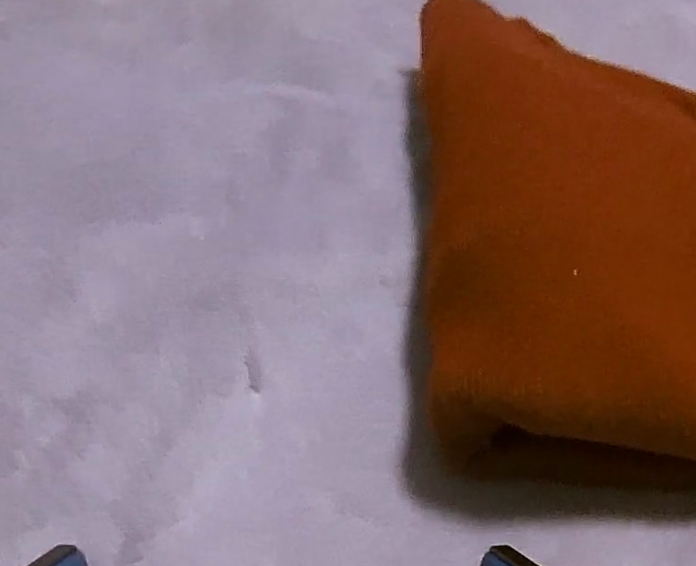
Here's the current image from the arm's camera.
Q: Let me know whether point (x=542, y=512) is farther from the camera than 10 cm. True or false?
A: True.
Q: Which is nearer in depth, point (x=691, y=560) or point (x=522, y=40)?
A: point (x=691, y=560)
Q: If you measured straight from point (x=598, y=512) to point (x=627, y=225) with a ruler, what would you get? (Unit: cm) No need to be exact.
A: 10
